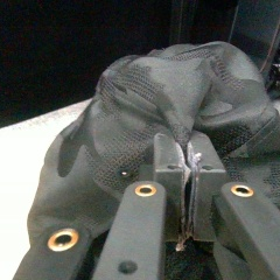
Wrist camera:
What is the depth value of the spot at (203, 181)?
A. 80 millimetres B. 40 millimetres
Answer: A.
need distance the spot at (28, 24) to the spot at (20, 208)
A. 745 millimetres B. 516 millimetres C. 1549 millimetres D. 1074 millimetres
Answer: A.
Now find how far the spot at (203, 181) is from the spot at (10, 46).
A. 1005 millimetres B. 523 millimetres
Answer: A.
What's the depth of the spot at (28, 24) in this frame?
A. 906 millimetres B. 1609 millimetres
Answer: A.
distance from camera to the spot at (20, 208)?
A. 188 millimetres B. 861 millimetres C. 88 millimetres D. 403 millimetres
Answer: D.
